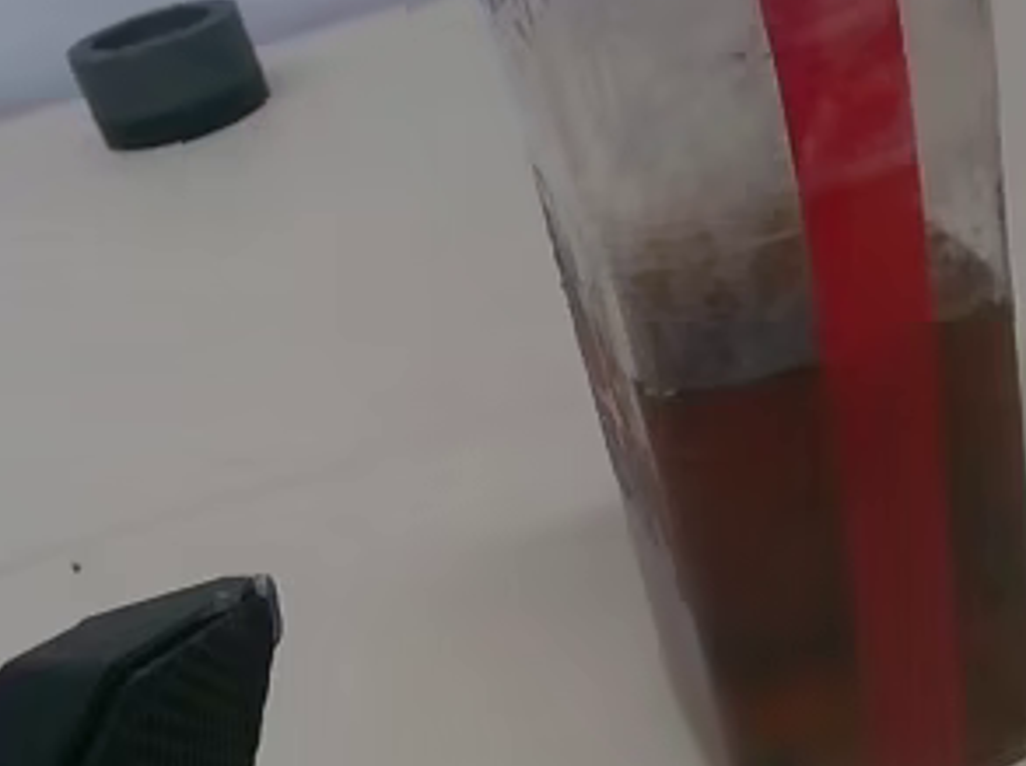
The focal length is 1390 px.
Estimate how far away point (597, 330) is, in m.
0.151
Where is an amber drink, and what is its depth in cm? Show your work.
Location: (719, 526)
Edges: (554, 249), (1003, 200)
Size in the image = √((1003 − 554)² + (249 − 200)²) = 452 px
True size ≈ 4.7 cm
Depth = focal length × true size / size in the image = 1390 × 4.7 / 452 = 14.5 cm
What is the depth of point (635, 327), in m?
0.141
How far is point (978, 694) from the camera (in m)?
0.167
